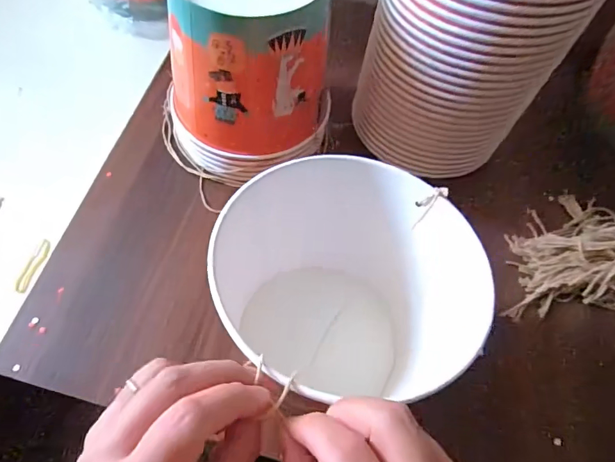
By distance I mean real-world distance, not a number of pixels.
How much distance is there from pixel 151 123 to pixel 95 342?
0.801 feet

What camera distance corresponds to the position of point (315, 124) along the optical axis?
0.429 meters

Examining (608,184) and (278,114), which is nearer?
(278,114)

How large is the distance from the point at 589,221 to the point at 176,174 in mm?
417

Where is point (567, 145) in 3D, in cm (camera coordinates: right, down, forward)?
(27.6, -9.2, 49.5)

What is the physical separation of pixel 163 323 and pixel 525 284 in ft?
1.096

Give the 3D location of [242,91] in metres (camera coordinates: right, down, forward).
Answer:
(-0.056, -0.115, 0.354)

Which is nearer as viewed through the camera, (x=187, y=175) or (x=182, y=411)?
(x=182, y=411)

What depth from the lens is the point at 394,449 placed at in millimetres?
164

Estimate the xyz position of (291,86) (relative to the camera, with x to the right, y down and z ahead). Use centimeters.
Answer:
(-1.6, -12.2, 36.6)

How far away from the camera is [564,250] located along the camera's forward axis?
1.352 ft

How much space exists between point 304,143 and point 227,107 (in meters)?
0.091

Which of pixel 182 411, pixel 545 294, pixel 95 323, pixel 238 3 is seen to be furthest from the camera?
pixel 545 294

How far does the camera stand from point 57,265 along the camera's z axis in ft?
1.230

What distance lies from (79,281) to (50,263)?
34 mm

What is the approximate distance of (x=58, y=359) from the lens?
336 millimetres

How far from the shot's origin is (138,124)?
467 millimetres

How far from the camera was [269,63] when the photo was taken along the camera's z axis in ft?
1.115

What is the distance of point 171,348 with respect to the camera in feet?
1.181

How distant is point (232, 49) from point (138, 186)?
182 mm

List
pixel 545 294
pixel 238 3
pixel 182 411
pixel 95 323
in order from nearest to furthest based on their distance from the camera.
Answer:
pixel 182 411
pixel 238 3
pixel 95 323
pixel 545 294

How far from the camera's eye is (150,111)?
1.555 feet
